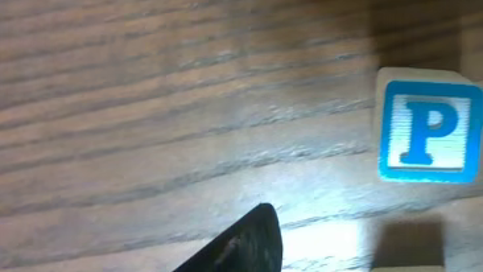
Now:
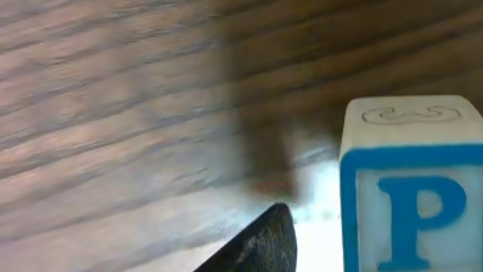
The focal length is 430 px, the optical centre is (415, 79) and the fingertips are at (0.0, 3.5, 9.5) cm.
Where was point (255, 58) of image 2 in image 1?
[319, 34]
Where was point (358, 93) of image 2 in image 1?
[385, 64]
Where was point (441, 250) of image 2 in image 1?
[440, 151]
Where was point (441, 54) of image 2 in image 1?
[444, 42]
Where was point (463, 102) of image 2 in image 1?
[457, 73]
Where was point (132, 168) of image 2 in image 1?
[225, 103]
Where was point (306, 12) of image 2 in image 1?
[357, 7]
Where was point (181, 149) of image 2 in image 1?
[260, 93]
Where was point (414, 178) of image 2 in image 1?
[428, 103]
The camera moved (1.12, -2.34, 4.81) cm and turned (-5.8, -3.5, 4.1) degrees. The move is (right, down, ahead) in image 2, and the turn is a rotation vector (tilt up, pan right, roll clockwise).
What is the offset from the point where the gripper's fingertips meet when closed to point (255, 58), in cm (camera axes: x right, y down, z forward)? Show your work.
Same point in image 1: (319, 34)
Lens distortion: small
Without the rotation = (319, 34) rotated by (5.8, 3.5, -4.1) degrees = (340, -4)
Shift in x = 340 - 255 = 85 px
Pixels from centre = 340 - 415 = -75 px
Depth = (focal length × move right - pixels from centre × move ahead) / shift = (430 × 1.12 - (-75) × 4.81) / 85 = (481.6 - (-360.75)) / 85 = 842.35 / 85 = 9.9 cm
Right of the camera = (x - centre x) × depth / focal length = (255 - 415) × 9.9 / 430 = -3.7 cm
Down from the camera = (y - centre y) × depth / focal length = (58 - 79) × 9.9 / 430 = -0.5 cm
From the fingertips = (right, down, depth) - fingertips = (-3.7, -0.5, 9.9) - (0.0, 3.5, 9.5) = (-3.7, -4.0, 0.4) cm
Between the fingers? no
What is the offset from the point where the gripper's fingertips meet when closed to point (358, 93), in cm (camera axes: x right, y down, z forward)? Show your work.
Same point in image 1: (385, 64)
Lens distortion: small
Without the rotation = (385, 64) rotated by (5.8, 3.5, -4.1) degrees = (409, 21)
Shift in y = 21 - 93 = -72 px
Pixels from centre = 21 - 79 = -58 px
Depth = (focal length × move down - pixels from centre × move ahead) / shift = (430 × (-2.34) - (-58) × 4.81) / (-72) = (-1006.2 - (-278.98)) / (-72) = -727.22 / (-72) = 10.1 cm
Right of the camera = (x - centre x) × depth / focal length = (358 - 415) × 10.1 / 430 = -1.3 cm
Down from the camera = (y - centre y) × depth / focal length = (93 - 79) × 10.1 / 430 = 0.3 cm
From the fingertips = (right, down, depth) - fingertips = (-1.3, 0.3, 10.1) - (0.0, 3.5, 9.5) = (-1.3, -3.2, 0.6) cm
Between the fingers? no
